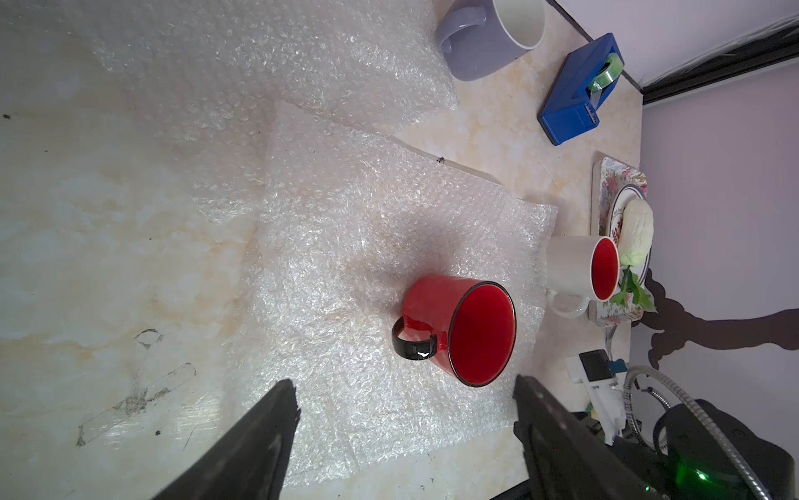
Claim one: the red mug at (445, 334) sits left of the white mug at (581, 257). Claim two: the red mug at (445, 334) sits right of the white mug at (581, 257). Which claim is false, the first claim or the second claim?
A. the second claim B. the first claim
A
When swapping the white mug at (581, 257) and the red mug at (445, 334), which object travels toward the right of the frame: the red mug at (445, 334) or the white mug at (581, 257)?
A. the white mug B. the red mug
B
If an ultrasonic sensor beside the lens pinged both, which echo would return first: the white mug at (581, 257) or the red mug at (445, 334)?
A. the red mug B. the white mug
A
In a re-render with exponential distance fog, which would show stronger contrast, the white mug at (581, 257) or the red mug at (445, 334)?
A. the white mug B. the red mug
B
